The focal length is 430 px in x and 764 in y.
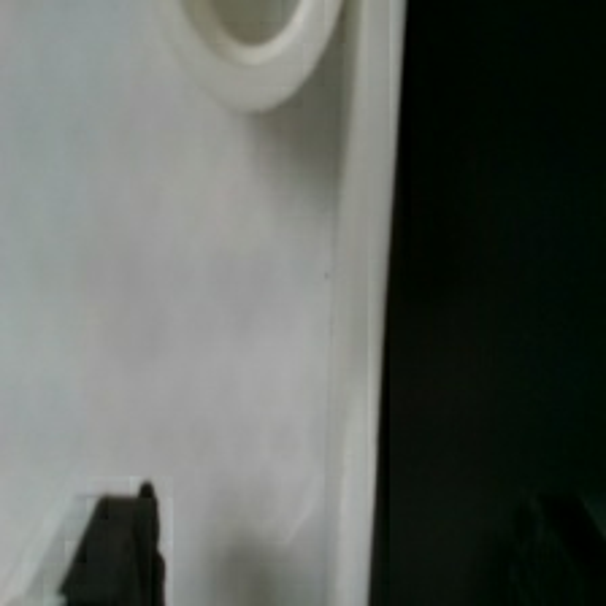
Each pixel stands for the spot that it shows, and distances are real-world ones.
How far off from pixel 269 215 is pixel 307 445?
3.7 cm

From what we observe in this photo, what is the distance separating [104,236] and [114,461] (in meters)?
0.035

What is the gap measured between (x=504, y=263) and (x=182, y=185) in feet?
0.248

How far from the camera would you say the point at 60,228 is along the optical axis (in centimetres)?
10.3

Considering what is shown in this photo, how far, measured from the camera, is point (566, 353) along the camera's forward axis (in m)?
0.101

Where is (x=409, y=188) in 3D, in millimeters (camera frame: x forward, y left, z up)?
(93, -22, 13)

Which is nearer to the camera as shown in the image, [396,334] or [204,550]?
[396,334]

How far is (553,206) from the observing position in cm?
9.5

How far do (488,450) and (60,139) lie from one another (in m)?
0.110

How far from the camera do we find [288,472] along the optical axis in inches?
4.65

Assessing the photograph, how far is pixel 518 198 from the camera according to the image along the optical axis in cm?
9.4

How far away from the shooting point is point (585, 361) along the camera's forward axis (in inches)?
4.02

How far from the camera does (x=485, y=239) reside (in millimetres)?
96

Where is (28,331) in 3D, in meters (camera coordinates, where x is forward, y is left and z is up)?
(0.107, 0.069, -0.005)

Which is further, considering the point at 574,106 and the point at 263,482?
the point at 263,482

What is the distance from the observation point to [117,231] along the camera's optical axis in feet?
0.342

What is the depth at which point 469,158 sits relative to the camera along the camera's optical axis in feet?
0.303

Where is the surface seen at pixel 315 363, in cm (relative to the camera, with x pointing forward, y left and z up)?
(11.2, -0.2, -1.0)

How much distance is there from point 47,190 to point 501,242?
0.105 m

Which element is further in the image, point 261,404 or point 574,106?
point 261,404

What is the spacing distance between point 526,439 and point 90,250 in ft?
0.358
